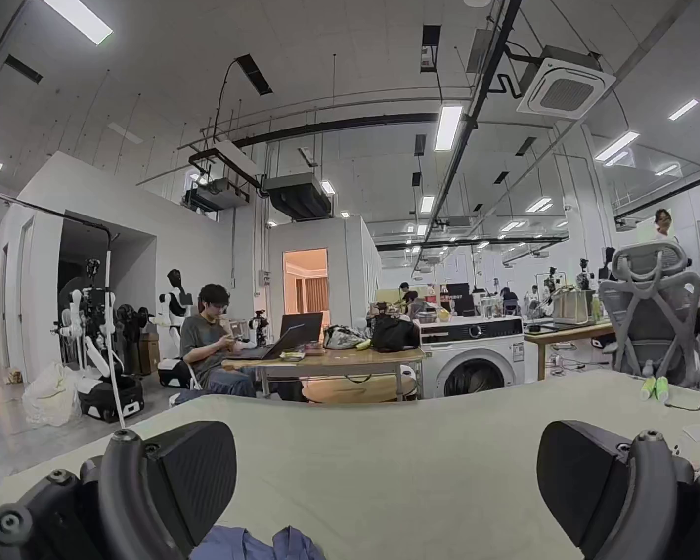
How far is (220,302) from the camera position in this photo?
207.3 centimetres

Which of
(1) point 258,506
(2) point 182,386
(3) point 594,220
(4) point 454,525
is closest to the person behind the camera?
(4) point 454,525

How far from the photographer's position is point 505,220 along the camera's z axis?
7.92 m

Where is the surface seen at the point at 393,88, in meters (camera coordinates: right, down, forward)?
(0.777, -3.893, 4.815)

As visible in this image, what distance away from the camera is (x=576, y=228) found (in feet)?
17.09

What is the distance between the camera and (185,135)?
5670mm

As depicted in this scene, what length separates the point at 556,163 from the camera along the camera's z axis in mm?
5560

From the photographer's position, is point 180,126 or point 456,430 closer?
point 456,430

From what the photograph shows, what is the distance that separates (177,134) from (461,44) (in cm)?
645.9

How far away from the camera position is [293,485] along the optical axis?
513 millimetres

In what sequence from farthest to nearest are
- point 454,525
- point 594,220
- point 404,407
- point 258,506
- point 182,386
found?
point 594,220, point 182,386, point 404,407, point 258,506, point 454,525

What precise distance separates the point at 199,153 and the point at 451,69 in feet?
15.86

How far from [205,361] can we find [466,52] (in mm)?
5865

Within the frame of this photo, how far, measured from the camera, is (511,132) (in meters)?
5.89

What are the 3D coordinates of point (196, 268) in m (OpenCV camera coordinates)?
(-3.122, -0.252, 5.206)

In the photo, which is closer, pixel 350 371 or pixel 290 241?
pixel 350 371

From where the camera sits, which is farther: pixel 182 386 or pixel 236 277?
pixel 236 277

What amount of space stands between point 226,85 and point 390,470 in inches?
249.73

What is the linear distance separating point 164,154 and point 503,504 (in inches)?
341.28

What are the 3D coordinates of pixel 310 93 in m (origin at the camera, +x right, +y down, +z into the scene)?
(-0.910, -3.810, 4.971)

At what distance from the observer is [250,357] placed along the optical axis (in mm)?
1314

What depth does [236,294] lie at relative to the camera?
238.58 inches

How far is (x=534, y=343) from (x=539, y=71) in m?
2.87
